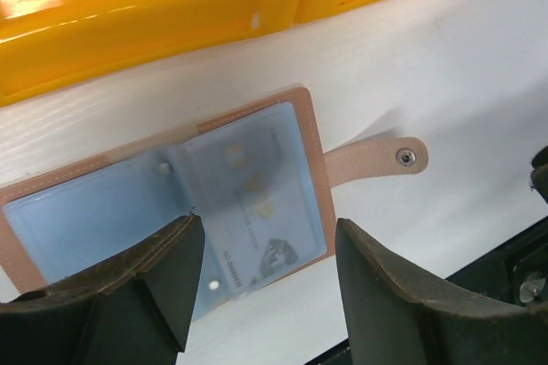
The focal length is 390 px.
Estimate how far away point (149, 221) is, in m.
0.185
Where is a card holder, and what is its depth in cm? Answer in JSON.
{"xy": [239, 168], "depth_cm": 19.1}
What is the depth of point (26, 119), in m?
0.154
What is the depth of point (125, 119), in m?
0.168
